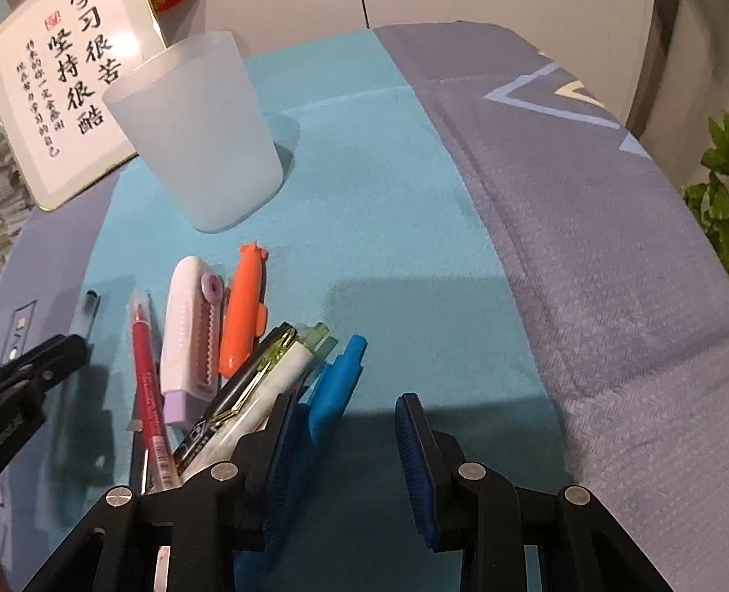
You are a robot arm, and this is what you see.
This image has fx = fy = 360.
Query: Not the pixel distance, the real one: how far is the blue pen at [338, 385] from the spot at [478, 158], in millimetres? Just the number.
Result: 150
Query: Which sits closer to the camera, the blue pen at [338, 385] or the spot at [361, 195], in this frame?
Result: blue pen at [338, 385]
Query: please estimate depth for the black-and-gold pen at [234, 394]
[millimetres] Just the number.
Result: 119
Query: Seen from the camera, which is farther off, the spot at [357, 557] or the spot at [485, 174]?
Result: spot at [485, 174]
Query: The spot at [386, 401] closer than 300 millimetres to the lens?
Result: Yes
